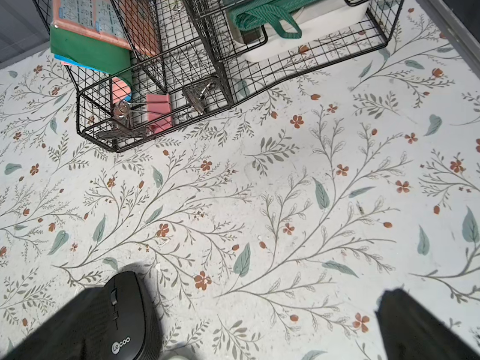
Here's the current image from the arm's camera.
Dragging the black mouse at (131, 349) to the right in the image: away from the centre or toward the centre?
toward the centre
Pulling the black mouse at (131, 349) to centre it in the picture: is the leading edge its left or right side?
right
